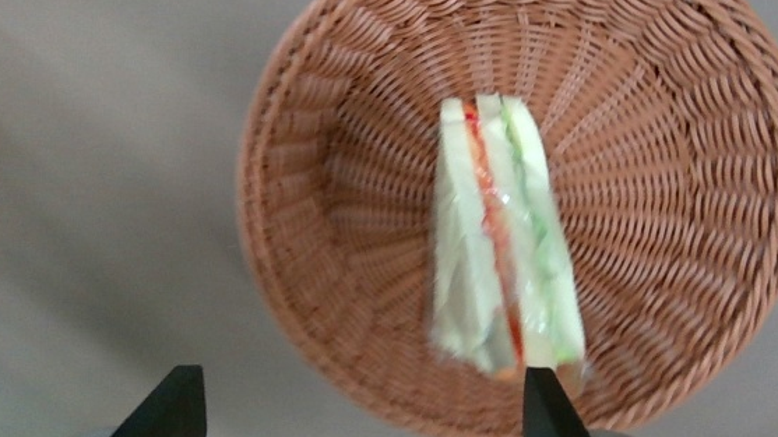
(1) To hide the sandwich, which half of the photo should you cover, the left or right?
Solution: right
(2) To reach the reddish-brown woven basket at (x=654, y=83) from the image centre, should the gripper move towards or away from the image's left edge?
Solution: away from
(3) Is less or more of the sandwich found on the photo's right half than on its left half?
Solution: more
